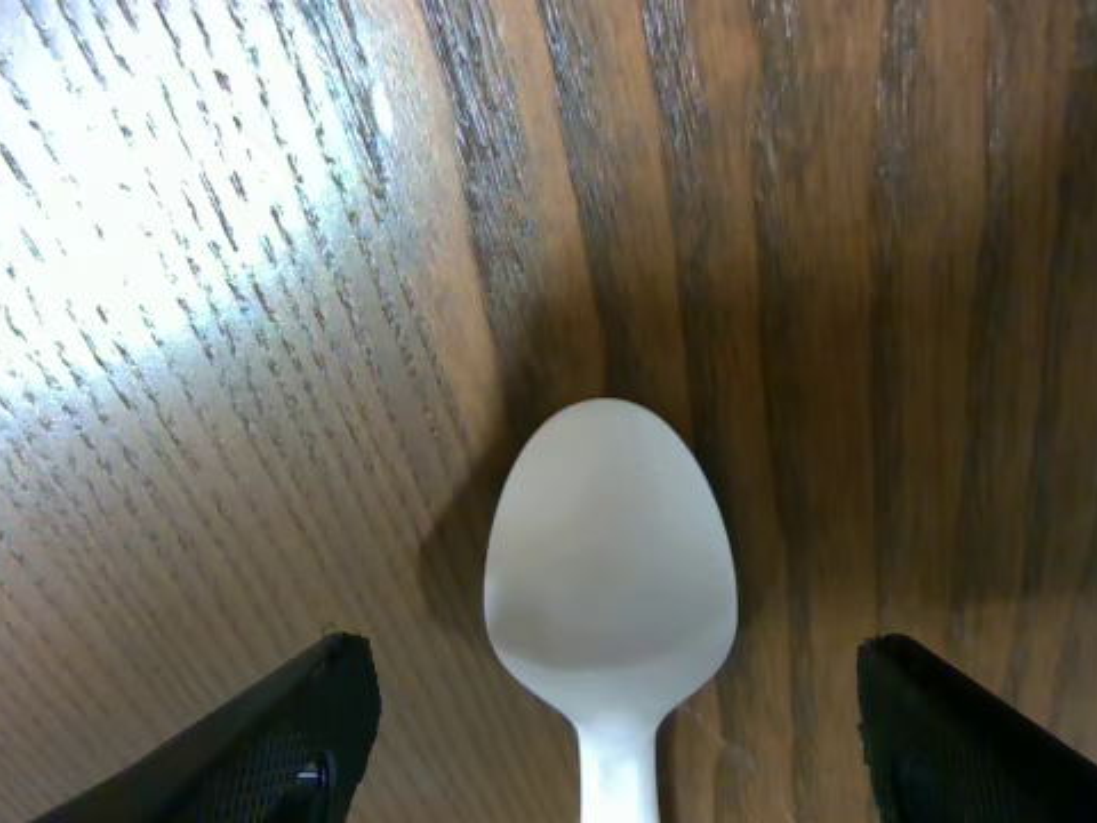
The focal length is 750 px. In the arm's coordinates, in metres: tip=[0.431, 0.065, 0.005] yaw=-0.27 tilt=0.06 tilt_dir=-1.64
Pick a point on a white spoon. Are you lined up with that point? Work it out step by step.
White spoon: pixel (611, 572)
Where the gripper would land: (598, 658)
Error right in the picture ≈ 0.002 m
Error up in the picture ≈ 0.012 m
Picture right, in the arm's axes = (cos(yaw), sin(yaw)) = (cos(-0.27), sin(-0.27)) = (0.964, -0.267)
Picture up, in the arm's axes = (-sin(yaw), cos(yaw)) = (0.267, 0.964)
Move = error right × picture right + error up × picture up = 0.002 × (0.964, -0.267) + 0.012 × (0.267, 0.964) = (0.005, 0.011) m
Goal = tip + move = (0.431, 0.065) + (0.005, 0.011) = (0.436, 0.076) m
Length of the move = √(0.005² + 0.011²) = 0.012 m
Lined up (within 0.02 m)? 0.012 < 0.02, so yes
